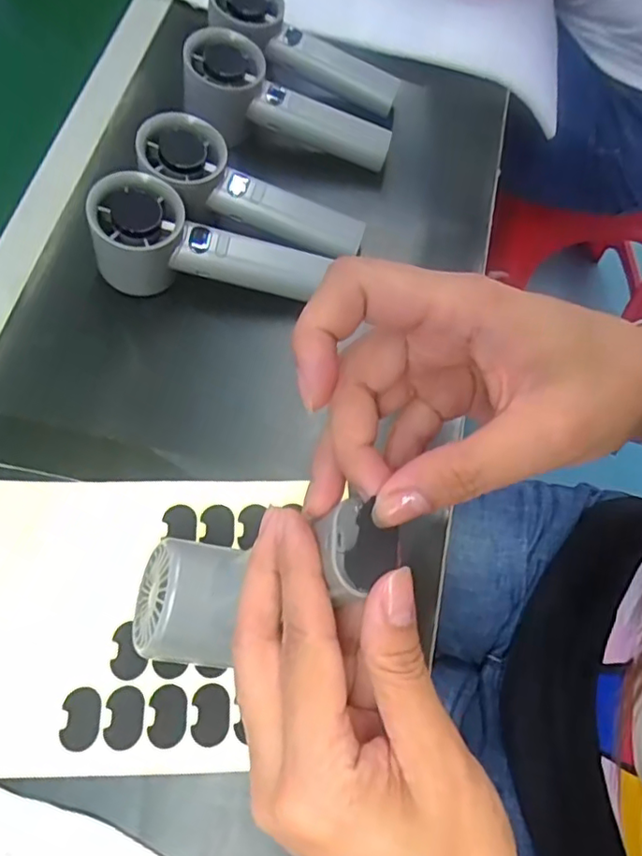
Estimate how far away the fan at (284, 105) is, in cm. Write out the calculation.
Edge pixels: (183, 45), (379, 172)
Real size ≈ 17.2 cm
Apparent size = sqrt((379 - 183)^2 + (172 - 45)^2) = 234 px
Focal length ≈ 580 px
Depth = focal length * real size / apparent size = 580 * 17.2 / 234 = 42.6 cm
